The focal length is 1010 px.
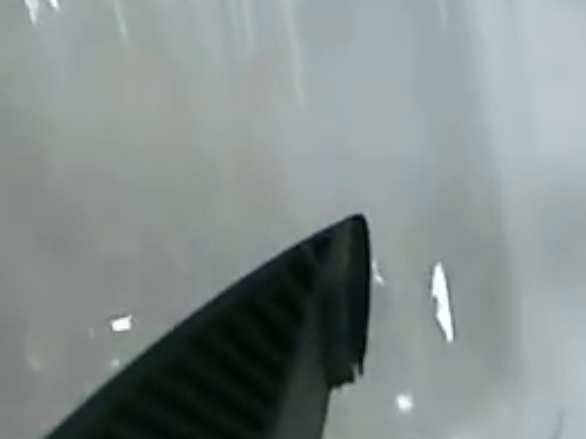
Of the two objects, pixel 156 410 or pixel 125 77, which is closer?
pixel 156 410

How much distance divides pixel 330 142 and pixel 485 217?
0.028 m

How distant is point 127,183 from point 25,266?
0.073 ft

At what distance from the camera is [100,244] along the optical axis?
17.8 cm

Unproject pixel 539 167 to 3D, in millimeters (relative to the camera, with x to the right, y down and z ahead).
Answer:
(40, -8, 160)

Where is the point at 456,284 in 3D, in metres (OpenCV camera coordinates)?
(0.026, 0.011, 0.164)

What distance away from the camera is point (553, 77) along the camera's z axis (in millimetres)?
159

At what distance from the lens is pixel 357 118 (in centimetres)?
16.7

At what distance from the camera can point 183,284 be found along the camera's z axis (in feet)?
0.573

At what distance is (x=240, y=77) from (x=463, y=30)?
3.8cm

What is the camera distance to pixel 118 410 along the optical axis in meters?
0.103

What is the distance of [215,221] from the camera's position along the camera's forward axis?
17.3 centimetres

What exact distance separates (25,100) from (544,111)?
87 millimetres

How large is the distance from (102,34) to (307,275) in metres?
0.073

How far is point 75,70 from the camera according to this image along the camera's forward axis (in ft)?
0.584

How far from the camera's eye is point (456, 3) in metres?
0.163

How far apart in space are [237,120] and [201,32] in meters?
0.016

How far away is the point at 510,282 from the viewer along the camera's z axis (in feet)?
0.531

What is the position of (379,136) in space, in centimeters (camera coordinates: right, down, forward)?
(1.4, -1.4, 16.6)

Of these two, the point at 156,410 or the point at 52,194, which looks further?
the point at 52,194
